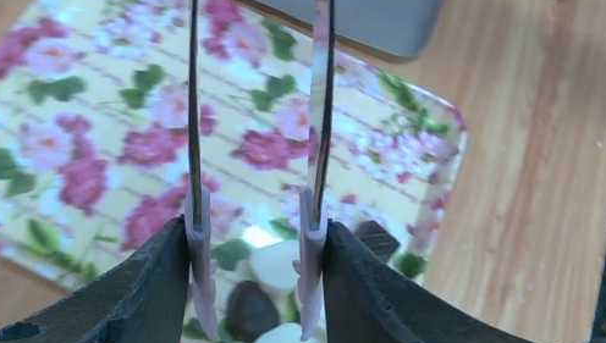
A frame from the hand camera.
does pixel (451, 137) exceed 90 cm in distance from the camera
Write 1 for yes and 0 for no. 0
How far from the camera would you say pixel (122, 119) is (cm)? Close to 32.7 cm.
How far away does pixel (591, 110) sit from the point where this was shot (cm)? It's about 40.9 cm away.
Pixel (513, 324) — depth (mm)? I'd estimate 334 mm.
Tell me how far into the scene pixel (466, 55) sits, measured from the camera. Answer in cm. 40.6 cm from the camera.
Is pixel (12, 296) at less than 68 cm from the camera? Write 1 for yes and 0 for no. 1
